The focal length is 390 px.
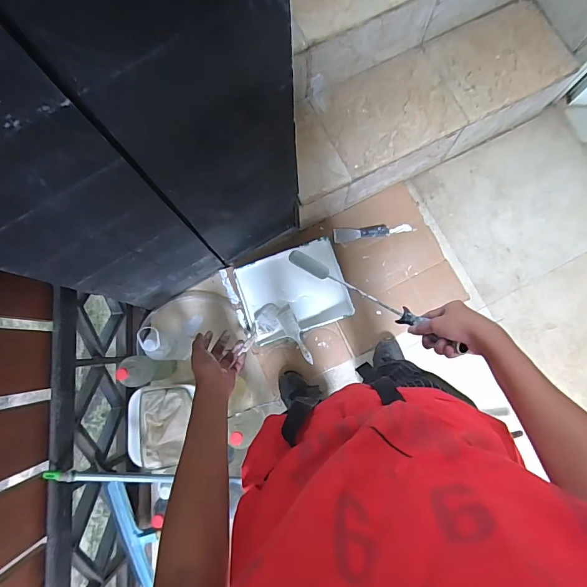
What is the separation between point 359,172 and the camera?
3.824 feet

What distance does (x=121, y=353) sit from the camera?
52.77 inches

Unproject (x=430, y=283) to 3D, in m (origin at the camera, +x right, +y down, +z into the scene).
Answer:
(0.479, -0.034, 1.374)

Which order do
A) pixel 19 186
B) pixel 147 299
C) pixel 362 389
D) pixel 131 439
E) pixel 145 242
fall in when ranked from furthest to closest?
1. pixel 147 299
2. pixel 131 439
3. pixel 145 242
4. pixel 19 186
5. pixel 362 389

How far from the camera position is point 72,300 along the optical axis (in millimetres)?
1027

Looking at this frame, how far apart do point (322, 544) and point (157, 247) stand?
845 mm

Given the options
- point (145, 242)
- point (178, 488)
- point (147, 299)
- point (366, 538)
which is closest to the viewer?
point (366, 538)

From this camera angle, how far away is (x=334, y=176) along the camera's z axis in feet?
3.797

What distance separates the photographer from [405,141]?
1172 millimetres

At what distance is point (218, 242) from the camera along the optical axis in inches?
48.07

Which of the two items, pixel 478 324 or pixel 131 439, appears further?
pixel 131 439

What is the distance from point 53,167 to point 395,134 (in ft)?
3.088

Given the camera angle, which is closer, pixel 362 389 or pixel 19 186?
pixel 362 389

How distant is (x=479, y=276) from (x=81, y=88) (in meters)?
1.273

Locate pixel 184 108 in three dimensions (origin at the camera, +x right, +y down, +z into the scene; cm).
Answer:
(-16.2, -27.5, 58.3)

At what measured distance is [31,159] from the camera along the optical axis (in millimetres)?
518

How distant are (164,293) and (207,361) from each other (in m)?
0.788

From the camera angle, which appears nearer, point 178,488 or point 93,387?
point 178,488

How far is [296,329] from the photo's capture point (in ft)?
4.254

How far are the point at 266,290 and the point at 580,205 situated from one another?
1.152 meters

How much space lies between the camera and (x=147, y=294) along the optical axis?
1233 millimetres

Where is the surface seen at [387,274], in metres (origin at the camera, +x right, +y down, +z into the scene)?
(0.330, -0.066, 1.371)

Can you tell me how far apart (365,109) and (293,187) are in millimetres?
361
